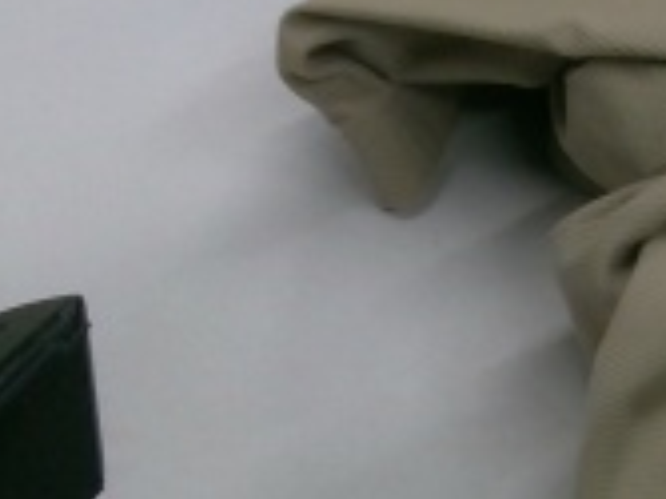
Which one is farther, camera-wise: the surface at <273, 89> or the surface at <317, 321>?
The surface at <273, 89>

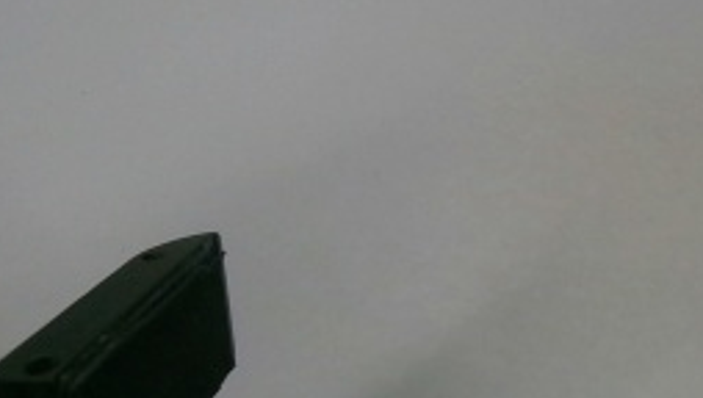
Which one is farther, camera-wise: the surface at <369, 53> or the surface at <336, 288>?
The surface at <369, 53>

